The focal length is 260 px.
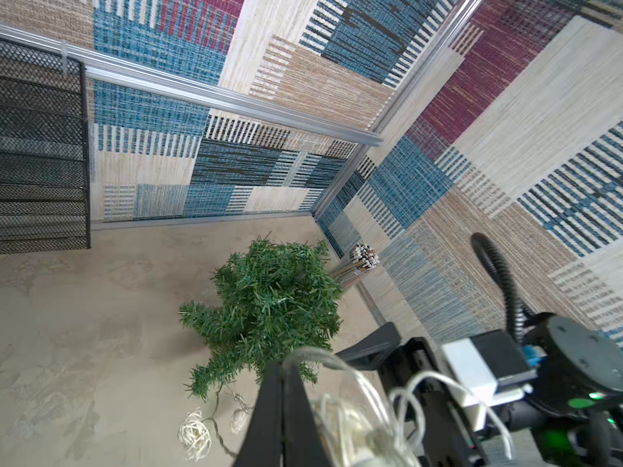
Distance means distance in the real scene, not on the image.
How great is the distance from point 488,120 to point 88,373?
39.74 inches

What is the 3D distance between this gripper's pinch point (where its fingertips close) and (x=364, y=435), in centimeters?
3.0

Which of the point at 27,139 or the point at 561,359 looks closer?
the point at 561,359

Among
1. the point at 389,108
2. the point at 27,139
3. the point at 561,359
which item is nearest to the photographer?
the point at 561,359

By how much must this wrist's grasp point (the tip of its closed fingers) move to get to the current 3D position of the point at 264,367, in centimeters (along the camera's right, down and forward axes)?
(-6.1, 13.3, 28.2)

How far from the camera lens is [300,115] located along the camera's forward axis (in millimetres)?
659

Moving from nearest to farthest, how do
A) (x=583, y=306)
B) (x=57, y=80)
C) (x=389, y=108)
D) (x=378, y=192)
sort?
(x=57, y=80), (x=583, y=306), (x=389, y=108), (x=378, y=192)

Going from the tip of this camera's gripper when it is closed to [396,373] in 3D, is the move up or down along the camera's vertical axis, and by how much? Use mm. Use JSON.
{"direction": "down", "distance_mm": 87}

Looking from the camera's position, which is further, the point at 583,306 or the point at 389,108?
the point at 389,108

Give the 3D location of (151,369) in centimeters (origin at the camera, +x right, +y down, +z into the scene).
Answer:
(-31.5, 24.9, 48.8)

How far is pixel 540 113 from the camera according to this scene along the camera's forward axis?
0.63m

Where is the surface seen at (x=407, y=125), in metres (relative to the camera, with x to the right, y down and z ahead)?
(0.292, -0.316, 0.842)

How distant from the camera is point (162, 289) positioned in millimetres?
587

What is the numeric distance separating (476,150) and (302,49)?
504mm

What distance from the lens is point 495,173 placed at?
2.293 feet

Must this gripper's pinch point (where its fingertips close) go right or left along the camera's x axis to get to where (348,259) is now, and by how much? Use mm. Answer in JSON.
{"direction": "right", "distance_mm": 114}

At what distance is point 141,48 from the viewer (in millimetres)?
406

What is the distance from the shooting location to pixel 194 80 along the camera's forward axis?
1.487ft

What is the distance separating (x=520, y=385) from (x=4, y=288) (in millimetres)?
746

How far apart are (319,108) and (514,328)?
0.64m

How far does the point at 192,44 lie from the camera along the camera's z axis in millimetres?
440

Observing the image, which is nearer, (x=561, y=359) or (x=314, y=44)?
(x=561, y=359)

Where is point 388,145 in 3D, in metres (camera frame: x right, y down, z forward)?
(0.249, -0.275, 0.894)

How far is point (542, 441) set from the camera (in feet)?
0.90

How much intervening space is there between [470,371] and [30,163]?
0.68 metres

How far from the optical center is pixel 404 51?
0.72m

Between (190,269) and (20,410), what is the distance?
14.25 inches
